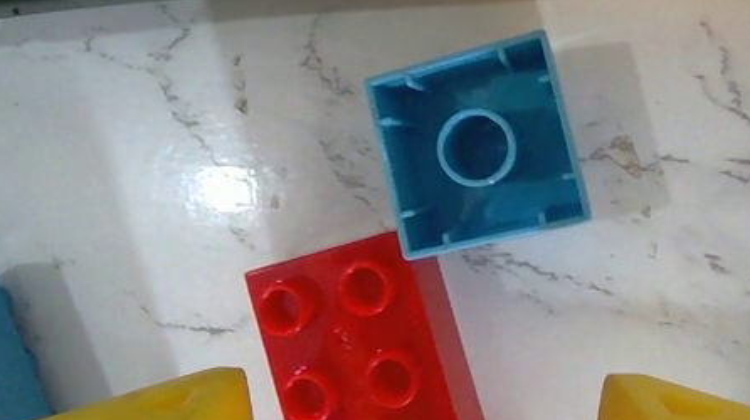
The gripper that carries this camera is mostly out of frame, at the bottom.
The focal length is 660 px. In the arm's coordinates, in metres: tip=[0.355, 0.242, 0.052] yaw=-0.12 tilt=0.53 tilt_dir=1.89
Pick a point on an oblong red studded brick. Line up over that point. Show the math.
Oblong red studded brick: at (370, 365)
Where the gripper would land: (459, 363)
Offset right in the image ≈ -0.014 m
Offset up in the image ≈ 0.000 m
Image right, in the arm's axes = (cos(yaw), sin(yaw)) = (cos(-0.12), sin(-0.12)) = (0.993, -0.120)
Image up, in the arm's axes = (-sin(yaw), cos(yaw)) = (0.120, 0.993)
Move = offset right × image right + offset up × image up = -0.014 × (0.993, -0.120) + 0.000 × (0.120, 0.993) = (-0.014, 0.002) m
Target = tip + move = (0.355, 0.242) + (-0.014, 0.002) = (0.341, 0.244) m
Length of the move = √((-0.014)² + 0.002²) = 0.014 m
Lined up before moving (within 0.02 m)? 0.014 < 0.02, so yes
